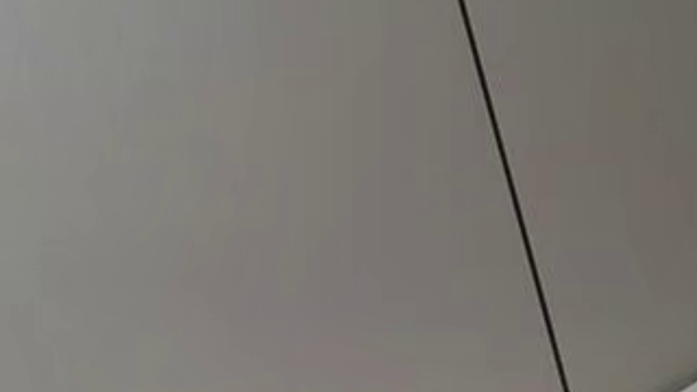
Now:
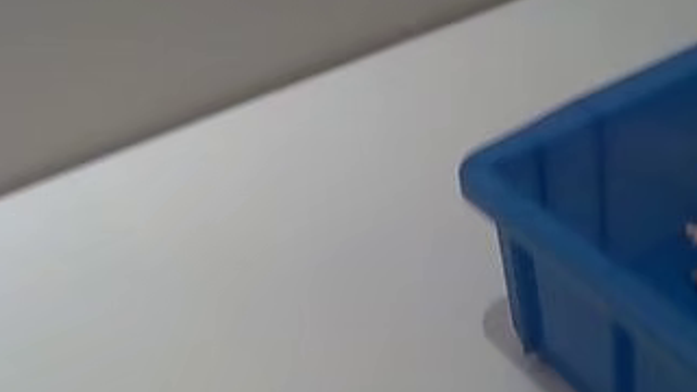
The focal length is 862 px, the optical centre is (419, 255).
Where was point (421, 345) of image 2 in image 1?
out of view
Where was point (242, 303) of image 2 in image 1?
out of view
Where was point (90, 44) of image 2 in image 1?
out of view
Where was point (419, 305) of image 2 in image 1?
out of view
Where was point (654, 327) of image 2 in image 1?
out of view
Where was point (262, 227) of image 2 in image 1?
out of view
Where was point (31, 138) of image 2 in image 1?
out of view
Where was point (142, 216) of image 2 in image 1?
out of view
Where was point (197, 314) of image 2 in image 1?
out of view
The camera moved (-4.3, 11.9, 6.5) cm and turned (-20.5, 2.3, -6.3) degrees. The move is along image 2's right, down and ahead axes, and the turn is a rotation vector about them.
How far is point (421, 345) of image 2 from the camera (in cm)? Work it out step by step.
Match in image 1: out of view, so can't triangulate
Depth by eye ≈ 31.1 cm
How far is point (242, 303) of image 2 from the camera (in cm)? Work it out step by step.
Match in image 1: out of view, so can't triangulate
Depth by eye ≈ 34.5 cm
